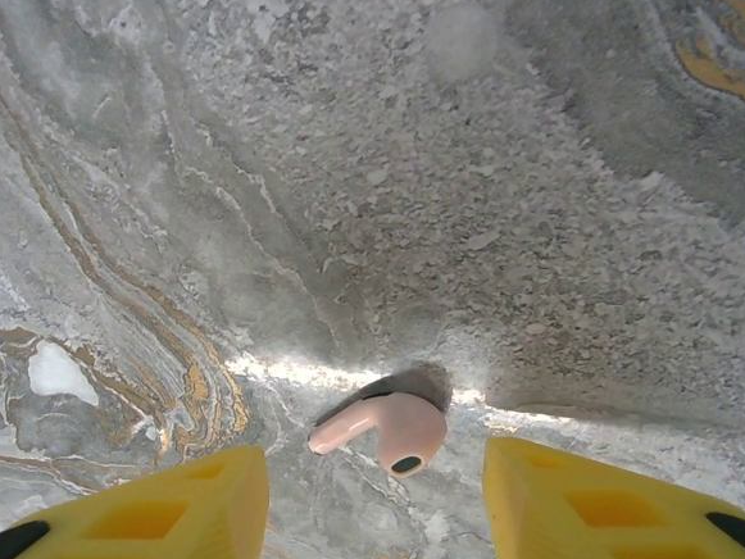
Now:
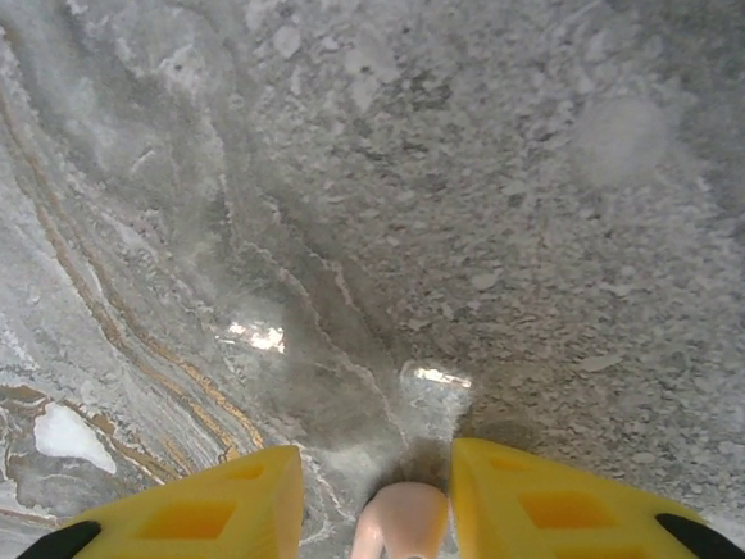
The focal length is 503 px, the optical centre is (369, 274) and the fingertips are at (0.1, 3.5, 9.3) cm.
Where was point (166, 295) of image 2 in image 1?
[128, 224]
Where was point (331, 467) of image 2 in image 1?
[276, 373]
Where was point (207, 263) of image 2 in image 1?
[158, 190]
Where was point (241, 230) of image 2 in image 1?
[183, 156]
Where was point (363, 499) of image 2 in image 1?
[308, 403]
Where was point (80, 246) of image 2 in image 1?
[57, 189]
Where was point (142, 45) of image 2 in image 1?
[95, 9]
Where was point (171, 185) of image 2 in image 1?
[125, 124]
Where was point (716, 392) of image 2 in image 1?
[581, 256]
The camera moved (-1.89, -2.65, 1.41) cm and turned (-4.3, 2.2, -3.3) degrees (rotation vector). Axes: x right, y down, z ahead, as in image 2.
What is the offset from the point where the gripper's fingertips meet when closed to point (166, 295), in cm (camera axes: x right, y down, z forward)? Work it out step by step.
In image 1: (128, 224)
Lens distortion: small
Without the rotation = (128, 224) rotated by (4.3, -2.2, 3.3) degrees = (105, 169)
Shift in y = 169 - 295 = -126 px
Pixels from centre = 169 - 274 = -105 px
Depth = (focal length * move down - pixels from centre * move ahead) / shift = (503 * (-2.65) - (-105) * 1.41) / (-126) = (-1332.95 - (-148.05)) / (-126) = -1184.9 / (-126) = 9.4 cm
Right of the camera = (x - centre x) * depth / focal length = (166 - 369) * 9.4 / 503 = -3.8 cm
Down from the camera = (y - centre y) * depth / focal length = (295 - 274) * 9.4 / 503 = 0.4 cm
Offset = (right, down, depth) - fingertips = (-3.8, 0.4, 9.4) - (0.1, 3.5, 9.3) = (-3.9, -3.1, 0.1) cm
Would the fingertips close on that exact spot? no
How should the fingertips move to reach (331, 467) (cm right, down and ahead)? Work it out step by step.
In image 1: (276, 373)
Lens distortion: small
Without the rotation = (276, 373) rotated by (4.3, -2.2, 3.3) degrees = (253, 329)
Shift in y = 329 - 467 = -138 px
Pixels from centre = 329 - 274 = 55 px
Depth = (focal length * move down - pixels from centre * move ahead) / shift = (503 * (-2.65) - 55 * 1.41) / (-138) = (-1332.95 - 77.55) / (-138) = -1410.5 / (-138) = 10.2 cm
Right of the camera = (x - centre x) * depth / focal length = (331 - 369) * 10.2 / 503 = -0.8 cm
Down from the camera = (y - centre y) * depth / focal length = (467 - 274) * 10.2 / 503 = 3.9 cm
Offset = (right, down, depth) - fingertips = (-0.8, 3.9, 10.2) - (0.1, 3.5, 9.3) = (-0.9, 0.4, 0.9) cm
Would the fingertips close on that exact spot? maybe
